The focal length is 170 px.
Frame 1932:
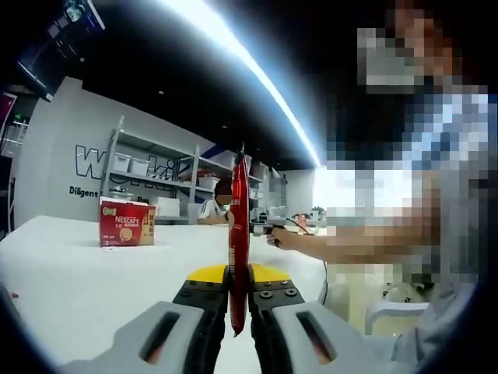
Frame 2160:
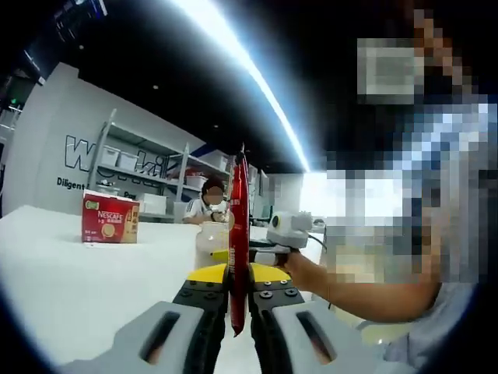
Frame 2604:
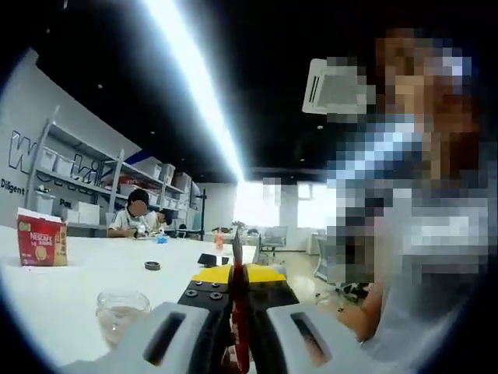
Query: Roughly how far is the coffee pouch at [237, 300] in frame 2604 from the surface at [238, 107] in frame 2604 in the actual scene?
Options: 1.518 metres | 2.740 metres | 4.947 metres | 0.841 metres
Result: 2.740 metres
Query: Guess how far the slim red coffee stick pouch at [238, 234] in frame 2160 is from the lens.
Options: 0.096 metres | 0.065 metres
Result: 0.096 metres
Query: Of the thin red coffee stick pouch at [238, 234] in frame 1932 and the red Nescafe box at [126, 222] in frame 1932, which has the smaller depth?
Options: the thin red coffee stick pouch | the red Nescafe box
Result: the thin red coffee stick pouch
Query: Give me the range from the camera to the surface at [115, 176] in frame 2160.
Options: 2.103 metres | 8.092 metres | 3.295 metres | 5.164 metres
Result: 2.103 metres
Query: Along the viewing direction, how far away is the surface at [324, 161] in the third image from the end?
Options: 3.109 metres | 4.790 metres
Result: 4.790 metres
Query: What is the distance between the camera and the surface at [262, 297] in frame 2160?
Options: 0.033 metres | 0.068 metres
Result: 0.068 metres
